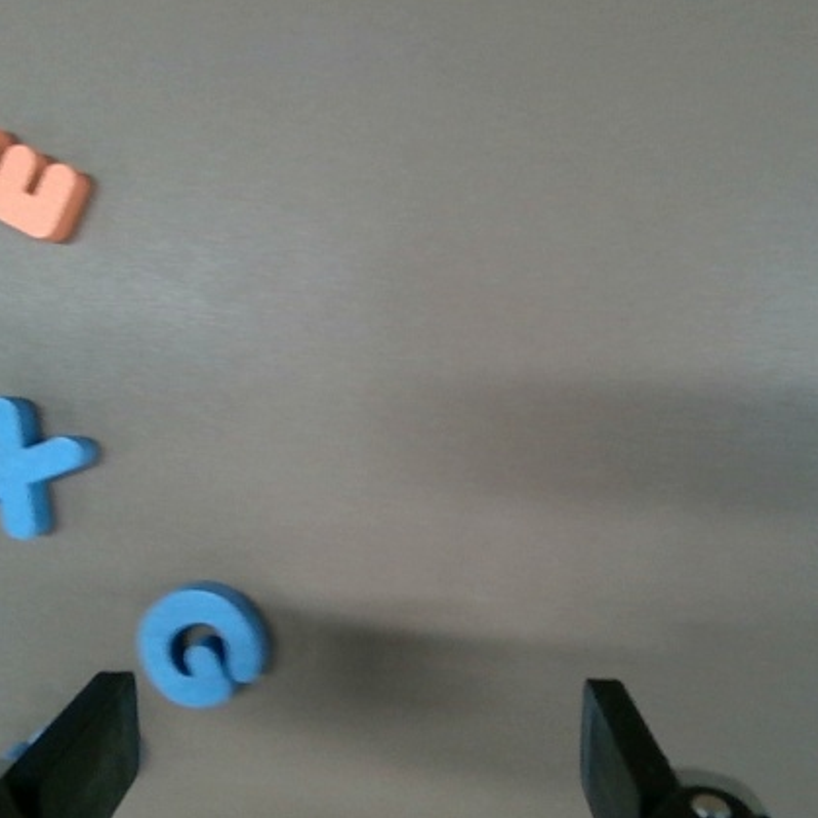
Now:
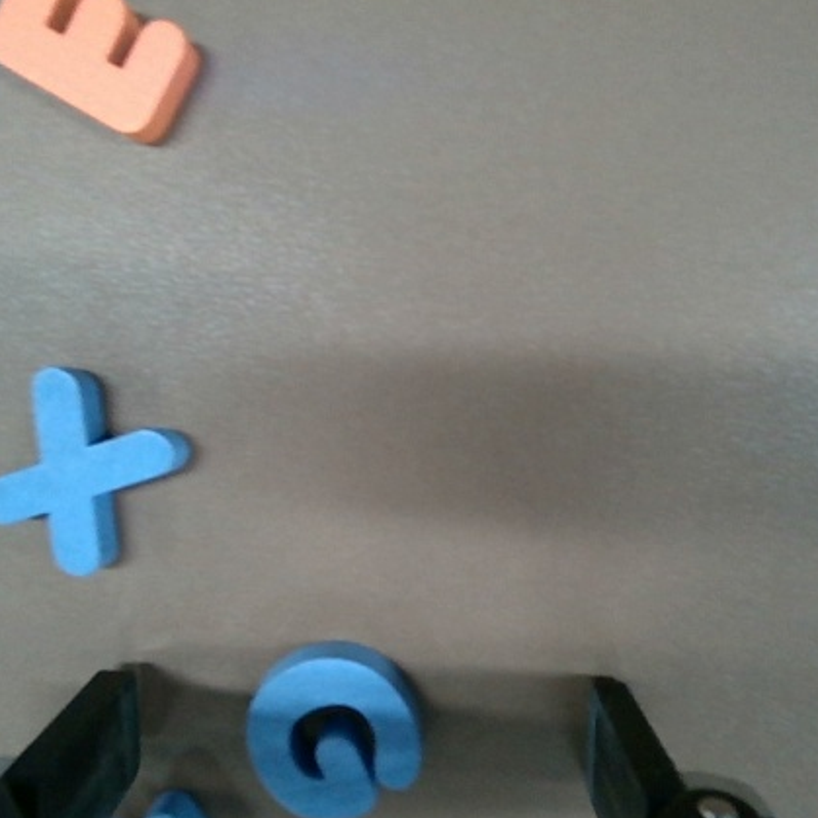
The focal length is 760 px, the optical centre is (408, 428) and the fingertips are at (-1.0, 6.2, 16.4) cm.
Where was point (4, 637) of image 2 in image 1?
out of view
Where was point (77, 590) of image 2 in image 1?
[23, 551]
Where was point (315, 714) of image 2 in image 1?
[184, 629]
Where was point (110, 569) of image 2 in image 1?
[46, 535]
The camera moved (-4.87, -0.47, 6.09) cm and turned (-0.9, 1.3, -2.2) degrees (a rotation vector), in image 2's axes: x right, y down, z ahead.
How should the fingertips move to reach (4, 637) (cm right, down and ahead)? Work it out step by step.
Same point in image 1: out of view, so can't triangulate
Depth ~ 14.8 cm
Right of the camera = (x - centre x) * depth / focal length = (4 - 408) * 14.8 / 760 = -7.9 cm
Down from the camera = (y - centre y) * depth / focal length = (637 - 428) * 14.8 / 760 = 4.1 cm
From the fingertips = (right, down, depth) - fingertips = (-7.9, 4.1, 14.8) - (-1.0, 6.2, 16.4) = (-6.9, -2.1, -1.6) cm
Would closing now pinch that exact spot? no
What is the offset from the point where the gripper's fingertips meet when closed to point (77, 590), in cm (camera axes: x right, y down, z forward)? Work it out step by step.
Same point in image 1: (23, 551)
Lens distortion: small
Without the rotation = (23, 551) rotated by (0.9, -1.3, 2.2) degrees = (-2, 525)
Disparity in x = -2 - 77 = -79 px
Pixels from centre = -2 - 408 = -410 px
Depth = (focal length * move right - pixels from centre * move ahead) / disparity = (760 * (-4.87) - (-410) * 6.09) / (-79) = (-3701.2 - (-2496.9)) / (-79) = -1204.3 / (-79) = 15.2 cm
Right of the camera = (x - centre x) * depth / focal length = (77 - 408) * 15.2 / 760 = -6.6 cm
Down from the camera = (y - centre y) * depth / focal length = (590 - 428) * 15.2 / 760 = 3.2 cm
From the fingertips = (right, down, depth) - fingertips = (-6.6, 3.2, 15.2) - (-1.0, 6.2, 16.4) = (-5.6, -3.0, -1.2) cm
Would closing now pinch that exact spot? no
